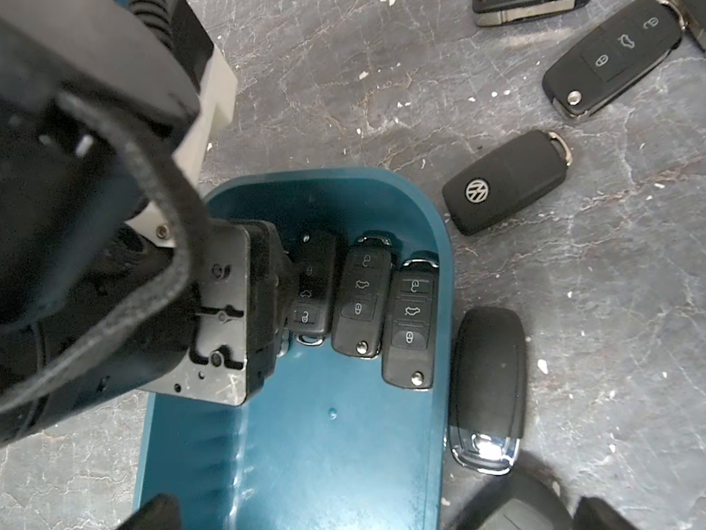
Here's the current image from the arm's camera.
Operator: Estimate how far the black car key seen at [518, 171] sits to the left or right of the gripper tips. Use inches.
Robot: 2.8 in right to line up with the black car key seen at [518, 171].
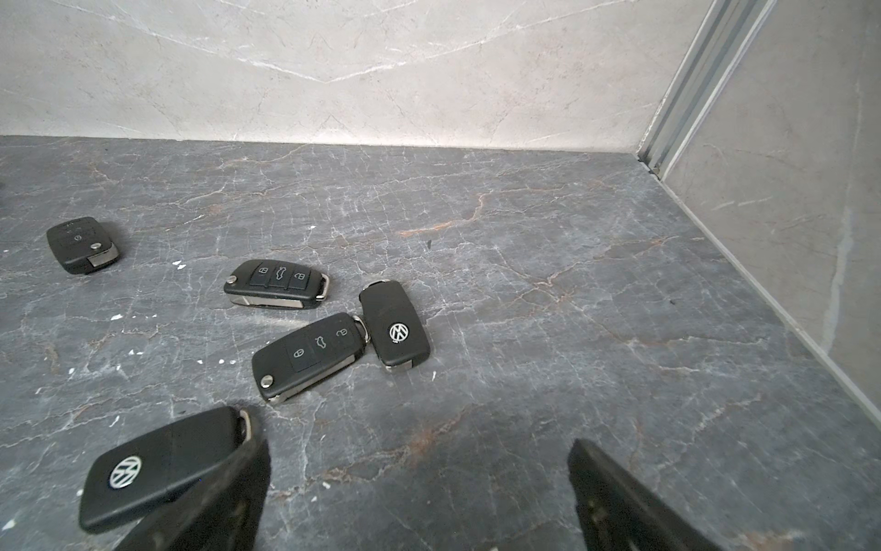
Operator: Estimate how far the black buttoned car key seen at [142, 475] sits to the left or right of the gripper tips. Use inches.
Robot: 5.2 in left to line up with the black buttoned car key seen at [142, 475].
